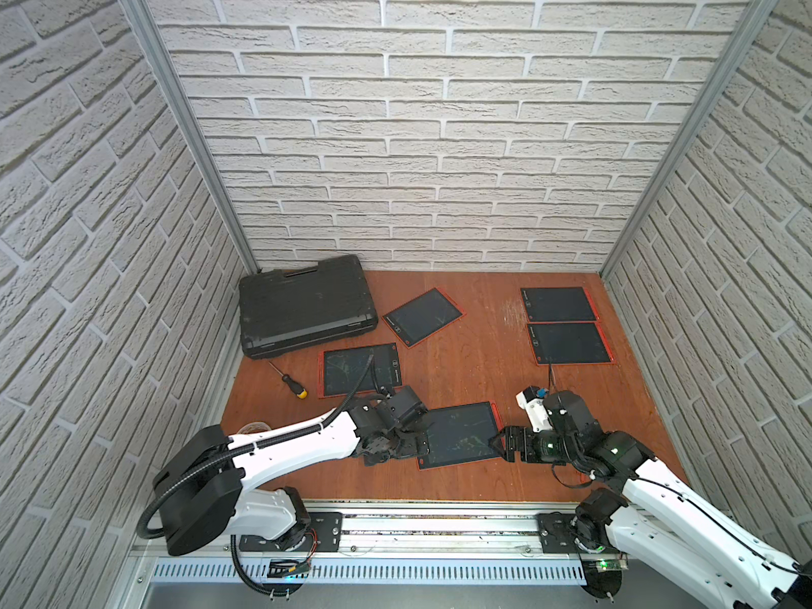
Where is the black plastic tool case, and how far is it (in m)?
(325, 303), 1.057 m
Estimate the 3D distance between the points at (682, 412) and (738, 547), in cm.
54.6
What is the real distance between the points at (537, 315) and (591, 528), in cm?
59.9
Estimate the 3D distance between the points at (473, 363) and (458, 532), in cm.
41.2
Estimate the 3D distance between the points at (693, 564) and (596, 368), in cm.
53.1
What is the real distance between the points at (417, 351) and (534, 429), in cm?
40.9
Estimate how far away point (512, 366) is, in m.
1.016
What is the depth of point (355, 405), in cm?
59.6
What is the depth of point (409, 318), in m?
1.110
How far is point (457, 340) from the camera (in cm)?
107.0
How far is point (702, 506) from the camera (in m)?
0.491
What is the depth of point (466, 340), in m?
1.071
